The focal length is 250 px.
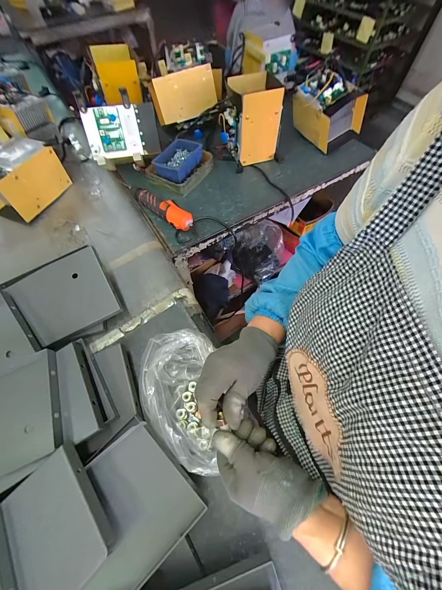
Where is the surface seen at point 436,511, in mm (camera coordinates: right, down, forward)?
(121, 121, 138)

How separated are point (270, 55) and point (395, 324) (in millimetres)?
1235

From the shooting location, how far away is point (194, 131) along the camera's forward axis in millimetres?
927

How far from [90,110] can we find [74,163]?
9.72 inches

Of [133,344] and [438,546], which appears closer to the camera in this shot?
[438,546]

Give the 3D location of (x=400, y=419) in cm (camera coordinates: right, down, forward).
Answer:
(11.5, 8.0, 15.8)

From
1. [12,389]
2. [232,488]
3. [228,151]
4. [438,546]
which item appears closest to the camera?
[438,546]

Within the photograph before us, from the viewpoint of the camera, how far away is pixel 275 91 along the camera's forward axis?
696 millimetres

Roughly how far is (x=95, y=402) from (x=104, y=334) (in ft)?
0.547

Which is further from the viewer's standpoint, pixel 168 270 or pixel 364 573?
pixel 168 270

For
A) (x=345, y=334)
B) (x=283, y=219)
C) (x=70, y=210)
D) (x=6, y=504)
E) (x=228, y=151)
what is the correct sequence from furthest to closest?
(x=283, y=219) > (x=228, y=151) > (x=70, y=210) > (x=6, y=504) > (x=345, y=334)

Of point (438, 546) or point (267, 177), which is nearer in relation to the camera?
point (438, 546)

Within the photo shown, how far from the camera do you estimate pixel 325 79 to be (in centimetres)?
81.5

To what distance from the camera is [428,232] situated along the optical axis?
0.175 meters

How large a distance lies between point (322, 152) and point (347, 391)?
2.942 ft

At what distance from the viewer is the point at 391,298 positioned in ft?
0.607

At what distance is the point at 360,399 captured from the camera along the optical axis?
18.2 cm

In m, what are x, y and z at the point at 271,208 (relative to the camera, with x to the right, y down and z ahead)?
(0.148, -0.253, 0.722)

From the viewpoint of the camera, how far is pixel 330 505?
0.854ft

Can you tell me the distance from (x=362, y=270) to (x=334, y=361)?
0.082 m

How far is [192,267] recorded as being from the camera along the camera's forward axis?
1011mm

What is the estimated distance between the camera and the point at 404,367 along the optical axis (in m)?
0.167

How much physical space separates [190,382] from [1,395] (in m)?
0.347
